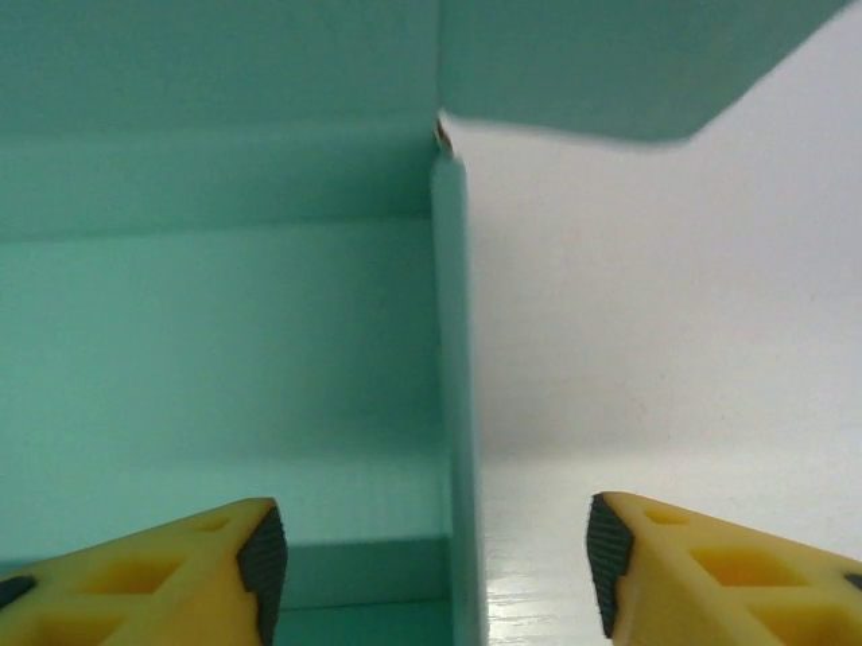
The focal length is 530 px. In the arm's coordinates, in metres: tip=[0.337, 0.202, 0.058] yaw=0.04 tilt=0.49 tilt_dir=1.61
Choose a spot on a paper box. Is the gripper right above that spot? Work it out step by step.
Paper box: pixel (217, 338)
Going straight down, the gripper lands at: (439, 465)
Error right in the image: about -0.057 m
Error up in the image: about 0.033 m
Image right, in the arm's axes = (cos(yaw), sin(yaw)) = (cos(0.04), sin(0.04)) = (0.999, 0.040)
Image up, in the arm's axes = (-sin(yaw), cos(yaw)) = (-0.040, 0.999)
Move = error right * image right + error up * image up = -0.057 * (0.999, 0.040) + 0.033 * (-0.040, 0.999) = (-0.058, 0.031) m
Goal = tip + move = (0.337, 0.202) + (-0.058, 0.031) = (0.279, 0.233) m
Length of the move = sqrt((-0.058)^2 + 0.031^2) = 0.066 m
Lined up (within 0.02 m)? 0.066 >= 0.02, so no
